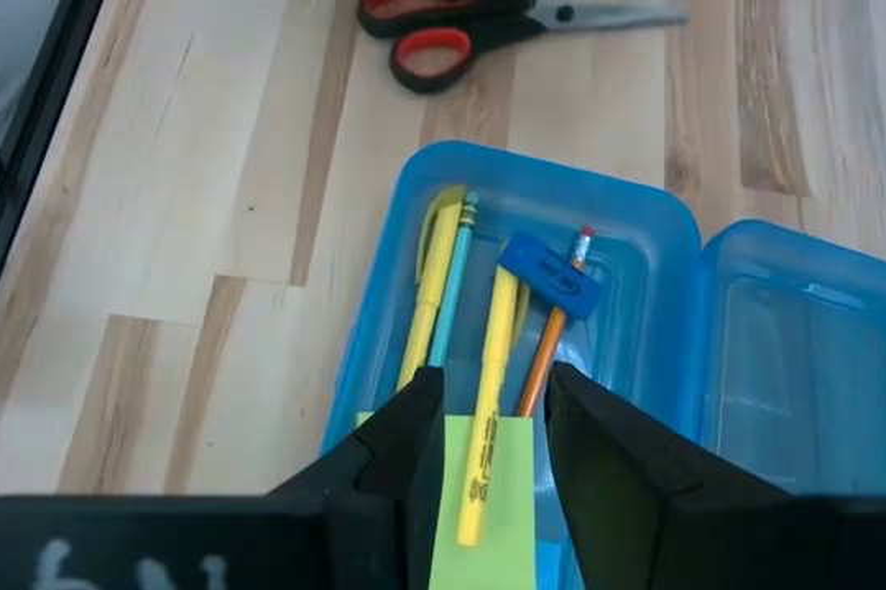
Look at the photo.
Aligning the TCP with the blue eraser @ [548, 275] requires a shift to the right.
The distance from the fingertips to the yellow marker @ [493, 362] is 0.132 m.
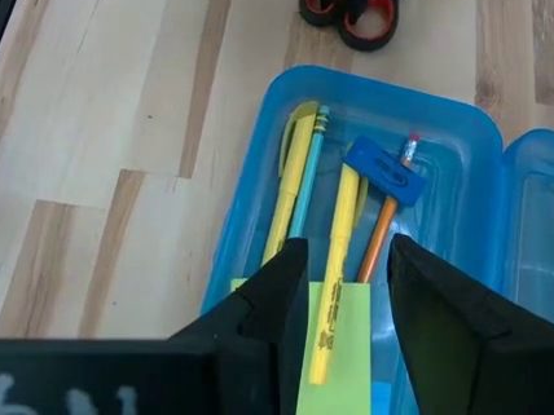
Aligning the TCP with the thin light-blue stick @ [307, 179] requires a shift to the left.
The distance from the fingertips to the small blue eraser @ [383, 168] is 0.150 m.
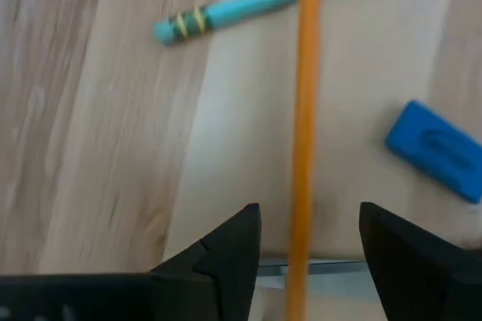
Aligning the TCP with the small blue eraser @ [443, 163] requires a shift to the right.
The distance from the fingertips to the thin light-blue stick @ [221, 16] is 0.082 m.
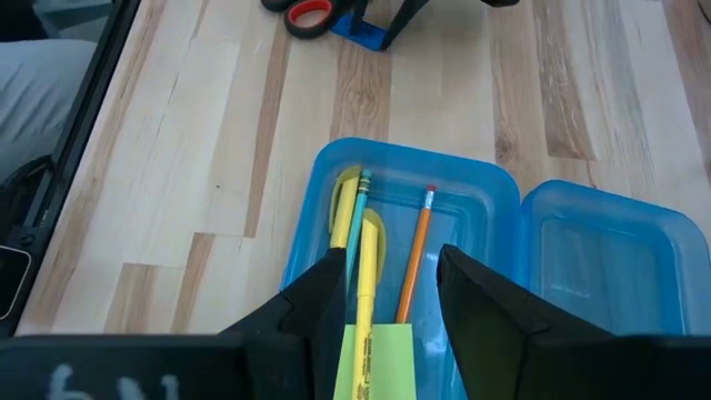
Aligning the TCP with the orange pencil @ [414, 256] requires a shift to the right.
The distance from the fingertips to the yellow pencil @ [367, 267] is 0.133 m.
